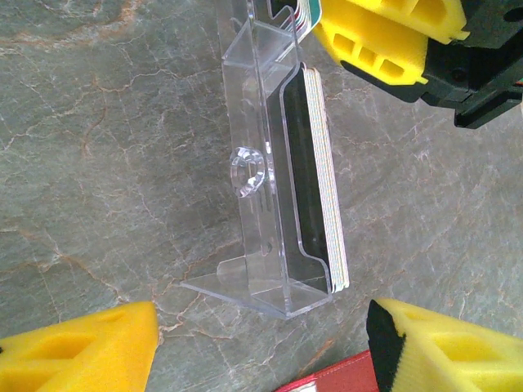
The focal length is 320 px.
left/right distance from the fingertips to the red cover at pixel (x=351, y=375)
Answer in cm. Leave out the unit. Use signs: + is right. 7
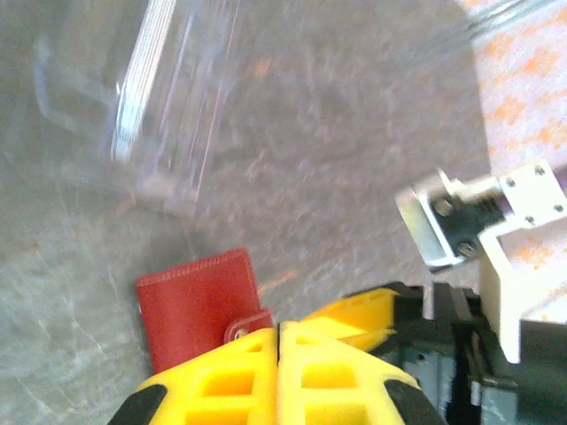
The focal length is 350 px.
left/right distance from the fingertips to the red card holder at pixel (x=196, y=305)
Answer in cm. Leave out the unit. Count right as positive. -5
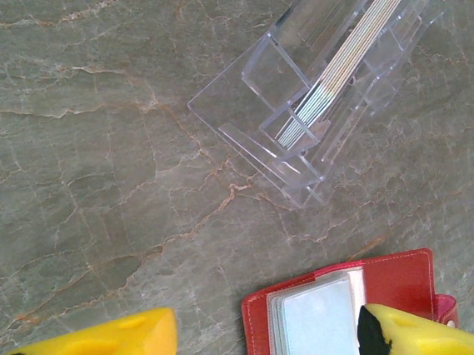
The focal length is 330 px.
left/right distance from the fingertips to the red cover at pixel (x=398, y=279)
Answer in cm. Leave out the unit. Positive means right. 10
